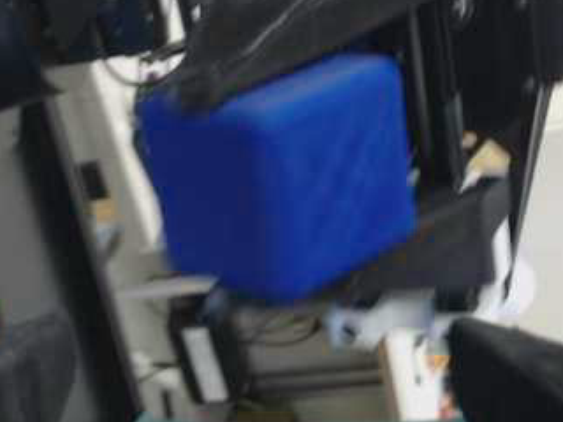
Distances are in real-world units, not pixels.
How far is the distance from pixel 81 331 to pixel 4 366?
0.75 meters

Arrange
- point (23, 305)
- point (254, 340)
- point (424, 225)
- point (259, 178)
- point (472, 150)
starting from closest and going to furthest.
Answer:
point (259, 178) < point (424, 225) < point (472, 150) < point (23, 305) < point (254, 340)

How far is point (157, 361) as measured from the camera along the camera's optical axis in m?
2.51

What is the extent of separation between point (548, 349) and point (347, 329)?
0.622ft

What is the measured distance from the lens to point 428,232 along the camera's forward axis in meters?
0.27

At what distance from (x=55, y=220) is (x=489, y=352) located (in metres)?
0.73

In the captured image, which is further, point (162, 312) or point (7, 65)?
point (162, 312)

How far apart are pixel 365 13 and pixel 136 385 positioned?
0.70 metres

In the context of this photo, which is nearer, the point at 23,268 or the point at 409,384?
the point at 23,268

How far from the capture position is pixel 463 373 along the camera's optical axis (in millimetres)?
151

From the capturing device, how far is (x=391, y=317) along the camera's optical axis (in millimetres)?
315

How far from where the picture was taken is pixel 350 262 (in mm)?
232

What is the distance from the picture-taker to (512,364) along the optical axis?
12.9cm

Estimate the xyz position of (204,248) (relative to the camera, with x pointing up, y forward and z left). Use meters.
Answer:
(-0.008, 0.233, 0.016)

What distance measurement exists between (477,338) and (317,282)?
84 mm

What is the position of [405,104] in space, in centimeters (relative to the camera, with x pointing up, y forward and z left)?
(2.6, 28.6, -3.1)

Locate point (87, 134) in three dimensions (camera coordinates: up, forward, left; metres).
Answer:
(0.071, 1.068, 0.180)

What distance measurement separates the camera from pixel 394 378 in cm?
224.6

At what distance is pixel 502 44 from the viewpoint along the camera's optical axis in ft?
1.01

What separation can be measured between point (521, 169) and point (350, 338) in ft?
0.22

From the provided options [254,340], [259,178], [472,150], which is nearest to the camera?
[259,178]

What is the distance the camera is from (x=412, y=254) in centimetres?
26.7

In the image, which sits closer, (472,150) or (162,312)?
(472,150)
